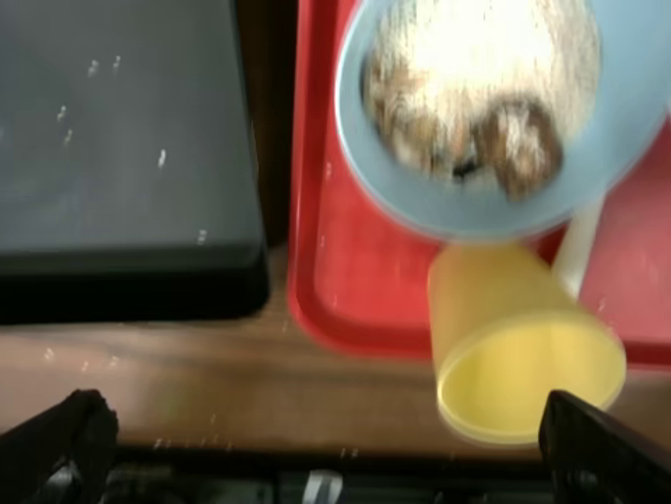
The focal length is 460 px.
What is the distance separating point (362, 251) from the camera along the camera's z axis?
0.827 ft

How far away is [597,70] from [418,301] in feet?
0.482

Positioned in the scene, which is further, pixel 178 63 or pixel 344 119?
pixel 178 63

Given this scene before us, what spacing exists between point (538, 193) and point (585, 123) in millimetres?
34

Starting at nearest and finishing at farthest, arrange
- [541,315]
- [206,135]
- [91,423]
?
[91,423], [541,315], [206,135]

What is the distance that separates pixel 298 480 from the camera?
34.8 centimetres

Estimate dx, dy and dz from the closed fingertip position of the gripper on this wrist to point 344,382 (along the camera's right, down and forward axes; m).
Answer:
(0.009, 0.057, 0.220)

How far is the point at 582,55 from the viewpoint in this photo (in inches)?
7.11

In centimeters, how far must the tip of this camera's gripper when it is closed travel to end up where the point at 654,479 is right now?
5.7

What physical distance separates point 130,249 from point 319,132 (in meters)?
0.126

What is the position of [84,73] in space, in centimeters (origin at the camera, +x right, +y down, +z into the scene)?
(-11.0, -7.8, 19.6)

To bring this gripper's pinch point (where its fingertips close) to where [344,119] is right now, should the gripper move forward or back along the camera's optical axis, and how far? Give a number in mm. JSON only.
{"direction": "forward", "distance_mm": 78}

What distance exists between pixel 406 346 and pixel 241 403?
132mm

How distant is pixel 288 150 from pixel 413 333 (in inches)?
5.39

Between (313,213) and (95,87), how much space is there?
116mm

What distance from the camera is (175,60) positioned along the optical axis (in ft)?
0.640

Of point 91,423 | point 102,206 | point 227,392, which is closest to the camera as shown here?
point 91,423

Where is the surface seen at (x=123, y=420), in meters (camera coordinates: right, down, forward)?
(-0.161, 0.128, 0.338)

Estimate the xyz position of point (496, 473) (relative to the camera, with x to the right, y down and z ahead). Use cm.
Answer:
(12.7, 17.5, 35.6)

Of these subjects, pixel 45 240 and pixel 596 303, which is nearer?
pixel 45 240

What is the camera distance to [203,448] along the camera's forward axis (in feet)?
1.169

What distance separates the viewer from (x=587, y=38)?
6.99 inches

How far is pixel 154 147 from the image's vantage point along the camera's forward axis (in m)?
0.216

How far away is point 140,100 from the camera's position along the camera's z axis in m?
0.203

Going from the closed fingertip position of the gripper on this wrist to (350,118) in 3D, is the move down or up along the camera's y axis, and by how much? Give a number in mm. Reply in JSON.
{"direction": "up", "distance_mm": 87}

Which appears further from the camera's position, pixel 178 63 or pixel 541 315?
pixel 178 63

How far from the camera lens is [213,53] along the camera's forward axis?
19.5 cm
